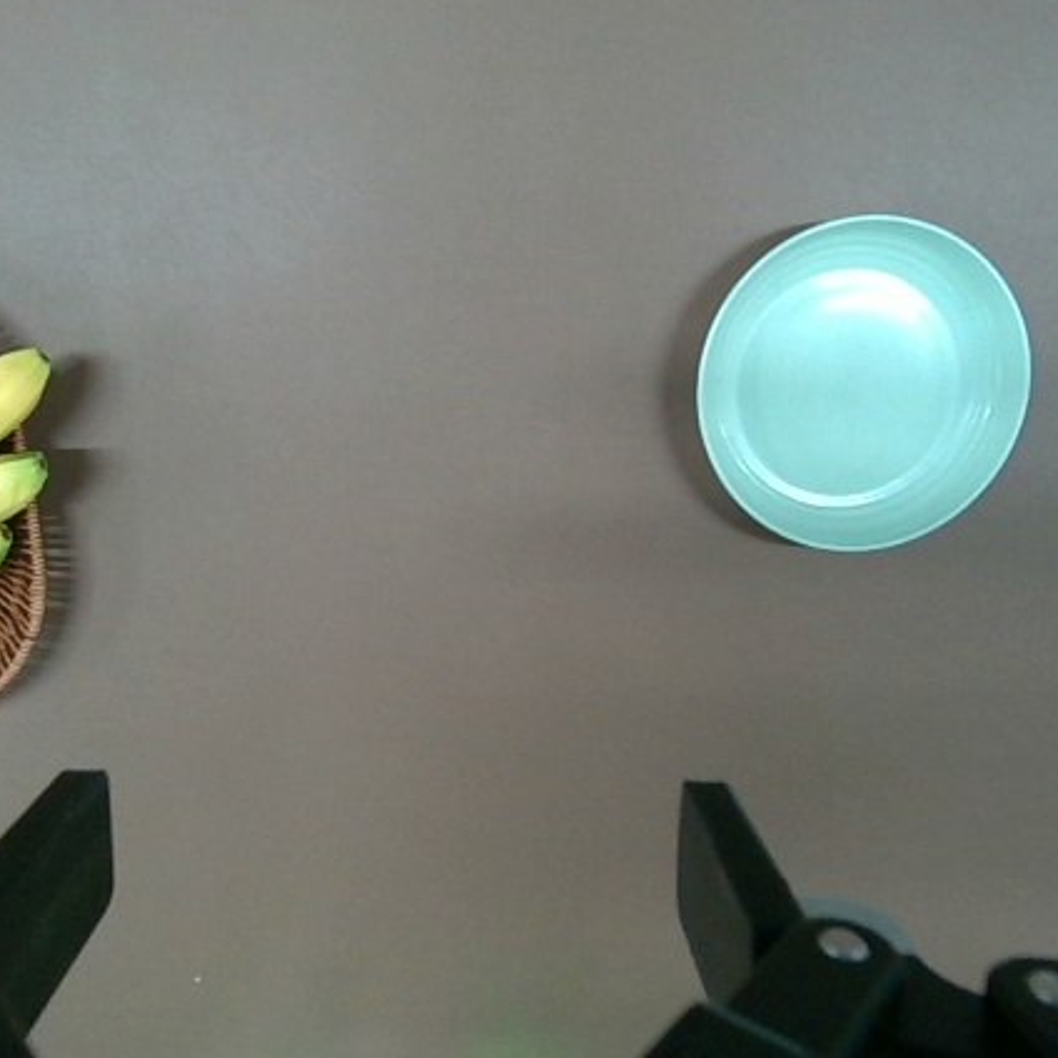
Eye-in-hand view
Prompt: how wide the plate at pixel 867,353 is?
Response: about 196 mm

